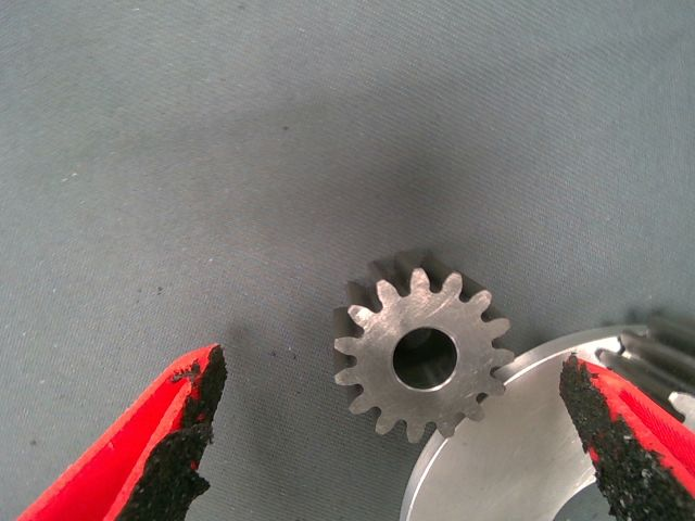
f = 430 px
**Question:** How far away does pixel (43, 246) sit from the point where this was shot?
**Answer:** roughly 11.5 cm

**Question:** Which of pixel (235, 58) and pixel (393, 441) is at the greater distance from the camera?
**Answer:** pixel (393, 441)

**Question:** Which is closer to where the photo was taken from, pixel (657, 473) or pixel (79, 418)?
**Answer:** pixel (657, 473)

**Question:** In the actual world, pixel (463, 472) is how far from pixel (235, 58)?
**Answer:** roughly 13.5 cm

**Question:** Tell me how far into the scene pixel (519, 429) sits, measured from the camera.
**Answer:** roughly 12.7 cm

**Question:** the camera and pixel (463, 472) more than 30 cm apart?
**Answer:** nope

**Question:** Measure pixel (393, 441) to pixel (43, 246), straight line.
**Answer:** roughly 11.5 cm

